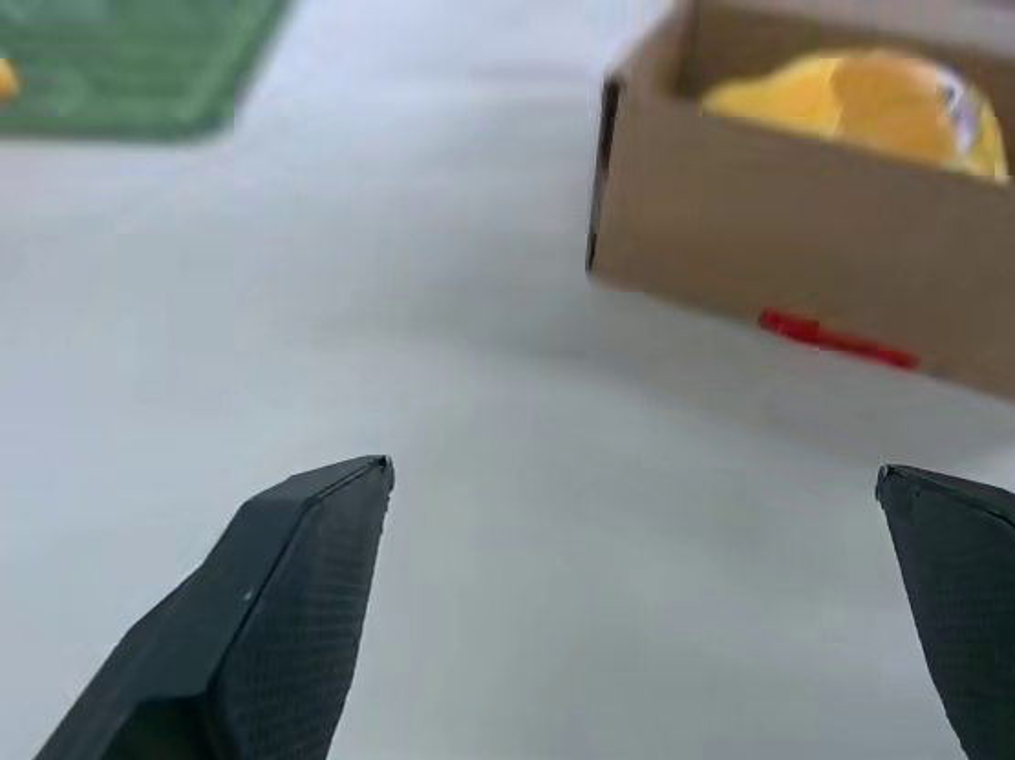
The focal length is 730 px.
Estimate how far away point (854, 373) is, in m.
0.20
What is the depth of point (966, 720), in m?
0.08
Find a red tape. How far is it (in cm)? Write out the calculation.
Pixel: (836, 340)
Endpoints: (759, 318), (914, 361)
Size in the image = sqrt((914 - 759)^2 + (361 - 318)^2) = 161 px
True size: about 4.7 cm
Depth = focal length * true size / size in the image = 730 * 4.7 / 161 = 21.3 cm
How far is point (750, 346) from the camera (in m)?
0.21
